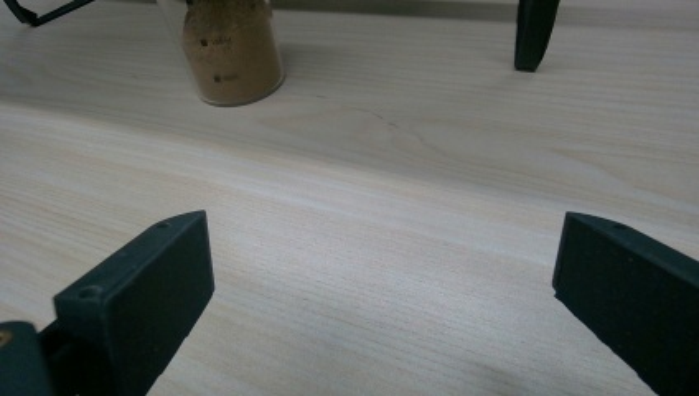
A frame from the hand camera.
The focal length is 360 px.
Operator: Estimate depth: the spot at 144,198. Give it in cm. Answer in JSON.
Robot: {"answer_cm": 26.7}
Operator: Is the distance from the camera to the spot at 452,235 greater than the distance to the spot at 671,375? Answer in JSON.
Robot: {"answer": true}
Operator: Between the spot at 84,137 and the spot at 185,169, which is further from where the shot was taken? Answer in JSON.
Robot: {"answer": "spot at 84,137"}
Operator: The spot at 282,134 or the spot at 408,213, which one's closer? Answer in JSON.
Robot: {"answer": "spot at 408,213"}
